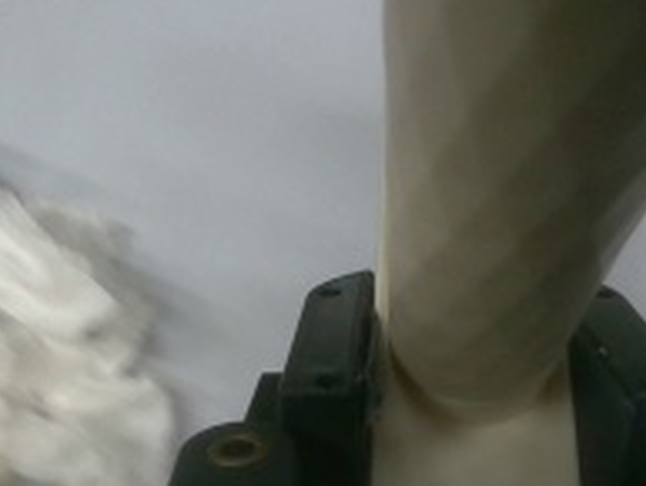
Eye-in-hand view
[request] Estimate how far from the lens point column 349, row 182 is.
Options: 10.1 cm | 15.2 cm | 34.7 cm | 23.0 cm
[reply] 23.0 cm
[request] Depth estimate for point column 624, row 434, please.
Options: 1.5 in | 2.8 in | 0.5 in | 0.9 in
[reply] 2.8 in
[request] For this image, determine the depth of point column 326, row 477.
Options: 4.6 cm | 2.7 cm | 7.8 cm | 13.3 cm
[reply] 7.8 cm
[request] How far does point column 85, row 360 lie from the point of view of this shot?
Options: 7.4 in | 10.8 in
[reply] 7.4 in
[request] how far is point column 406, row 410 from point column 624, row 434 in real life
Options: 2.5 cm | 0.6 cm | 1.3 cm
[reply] 2.5 cm
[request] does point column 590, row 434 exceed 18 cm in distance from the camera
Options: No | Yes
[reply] No
